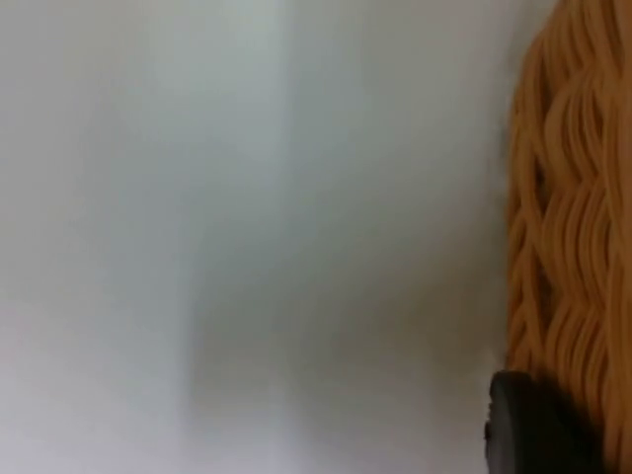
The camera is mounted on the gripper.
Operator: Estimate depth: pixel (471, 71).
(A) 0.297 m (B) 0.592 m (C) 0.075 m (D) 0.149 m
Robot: D
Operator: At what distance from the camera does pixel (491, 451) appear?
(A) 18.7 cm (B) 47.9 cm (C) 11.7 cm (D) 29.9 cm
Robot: C
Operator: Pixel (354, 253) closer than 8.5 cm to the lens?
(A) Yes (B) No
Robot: B
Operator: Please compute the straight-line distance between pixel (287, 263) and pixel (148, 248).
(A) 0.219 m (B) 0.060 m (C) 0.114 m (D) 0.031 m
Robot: D
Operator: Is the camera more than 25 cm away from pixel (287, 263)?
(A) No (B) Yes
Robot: A
